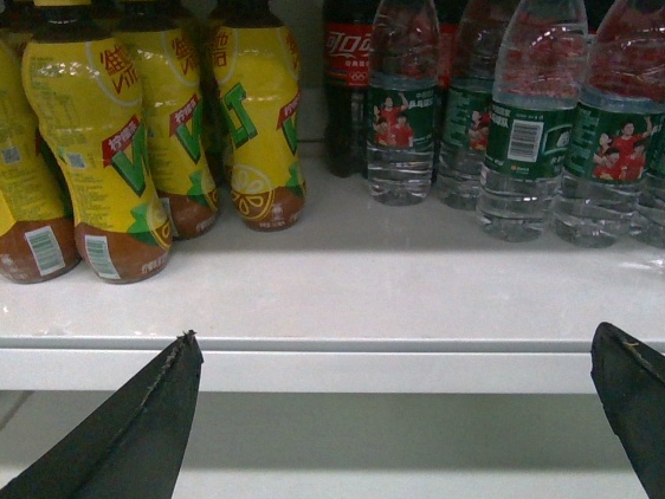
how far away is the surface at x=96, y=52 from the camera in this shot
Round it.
I'd estimate 28 centimeters.
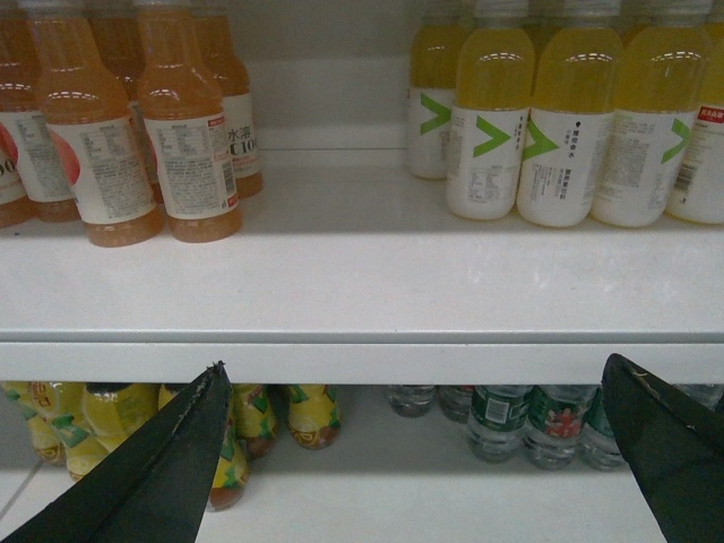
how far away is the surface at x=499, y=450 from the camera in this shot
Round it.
I'd estimate 53 centimeters.
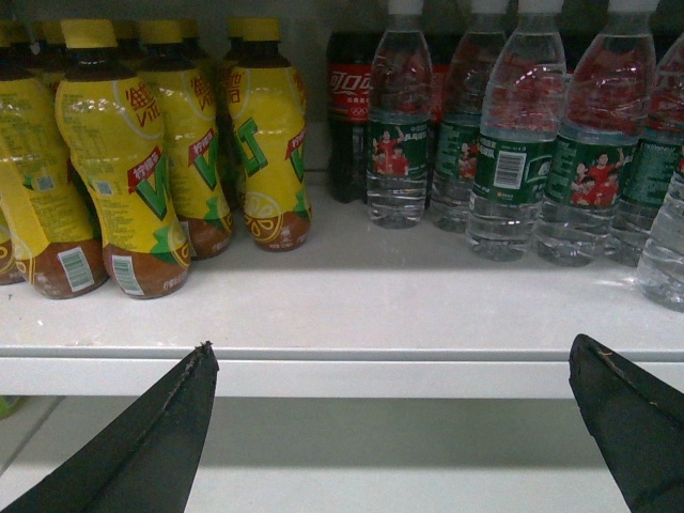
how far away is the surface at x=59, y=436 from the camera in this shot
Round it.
I'd estimate 54 centimeters.
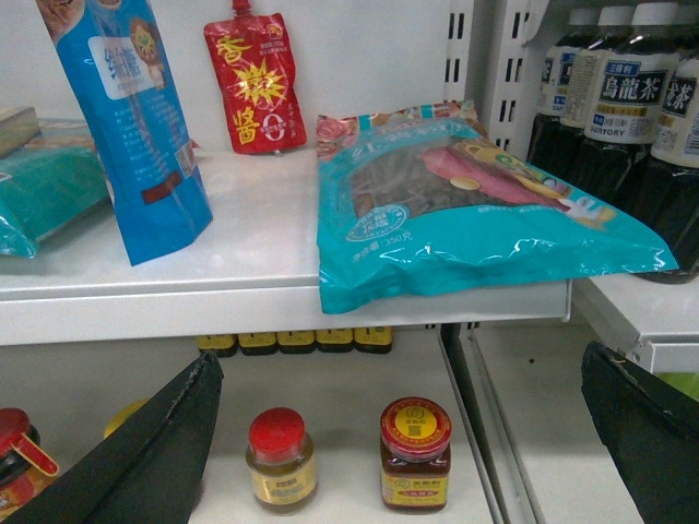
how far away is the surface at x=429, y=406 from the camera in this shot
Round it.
I'd estimate 45 centimeters.
